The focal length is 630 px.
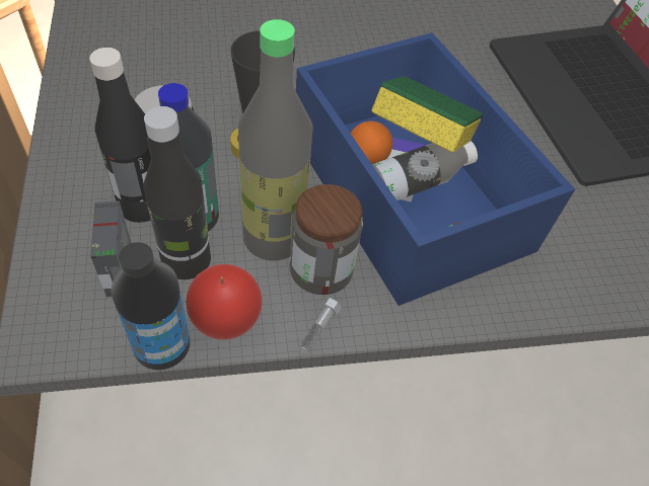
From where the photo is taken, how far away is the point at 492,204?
0.843 metres

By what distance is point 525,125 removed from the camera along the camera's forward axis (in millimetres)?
942

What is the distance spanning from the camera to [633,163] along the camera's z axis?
0.893 m

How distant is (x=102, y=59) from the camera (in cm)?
61.4

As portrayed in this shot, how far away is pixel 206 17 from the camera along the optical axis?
3.417 ft

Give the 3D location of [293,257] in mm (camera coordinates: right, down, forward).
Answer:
(-35, 17, 714)

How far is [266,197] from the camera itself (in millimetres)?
672

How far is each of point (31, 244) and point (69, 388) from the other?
0.630 ft

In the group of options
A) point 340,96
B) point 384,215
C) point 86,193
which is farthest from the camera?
point 340,96

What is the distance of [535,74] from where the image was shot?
99.3 centimetres

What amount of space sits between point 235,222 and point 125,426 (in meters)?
0.675

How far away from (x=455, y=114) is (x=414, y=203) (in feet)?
0.461

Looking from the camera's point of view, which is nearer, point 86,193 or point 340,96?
point 86,193

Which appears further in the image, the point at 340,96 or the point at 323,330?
the point at 340,96

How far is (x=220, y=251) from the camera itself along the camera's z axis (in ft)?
2.524

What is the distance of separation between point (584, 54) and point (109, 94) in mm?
760

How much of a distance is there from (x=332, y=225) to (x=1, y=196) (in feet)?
2.549

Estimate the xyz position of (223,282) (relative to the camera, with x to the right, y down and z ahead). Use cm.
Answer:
(-10.5, 4.2, 65.4)

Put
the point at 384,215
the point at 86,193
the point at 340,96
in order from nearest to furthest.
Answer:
the point at 384,215 → the point at 86,193 → the point at 340,96

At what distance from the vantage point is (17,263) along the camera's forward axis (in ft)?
2.416

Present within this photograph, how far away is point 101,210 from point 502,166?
19.03 inches

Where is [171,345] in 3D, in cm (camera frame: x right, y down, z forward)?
(-15.7, 10.6, 64.2)
